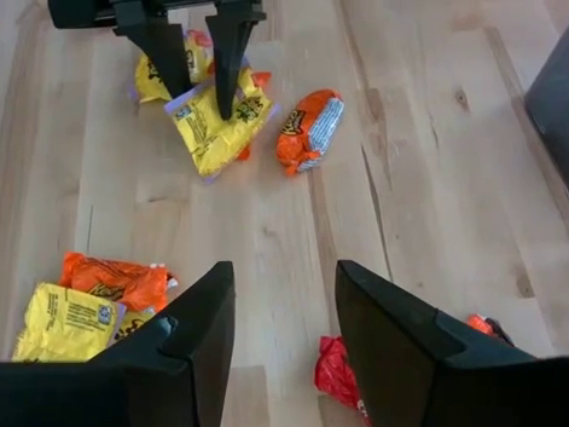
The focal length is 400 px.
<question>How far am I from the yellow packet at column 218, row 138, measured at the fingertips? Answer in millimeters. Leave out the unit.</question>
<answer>195</answer>
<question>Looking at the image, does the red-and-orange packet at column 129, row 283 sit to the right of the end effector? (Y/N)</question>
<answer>N</answer>
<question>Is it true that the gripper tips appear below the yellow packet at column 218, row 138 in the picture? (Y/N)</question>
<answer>Y</answer>
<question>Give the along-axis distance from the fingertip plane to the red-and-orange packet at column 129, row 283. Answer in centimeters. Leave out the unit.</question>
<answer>13</answer>
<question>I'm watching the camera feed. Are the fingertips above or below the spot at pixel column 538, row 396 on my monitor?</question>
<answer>above</answer>
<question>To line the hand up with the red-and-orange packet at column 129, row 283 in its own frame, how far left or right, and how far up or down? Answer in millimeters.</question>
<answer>94 to the left; 76 down</answer>
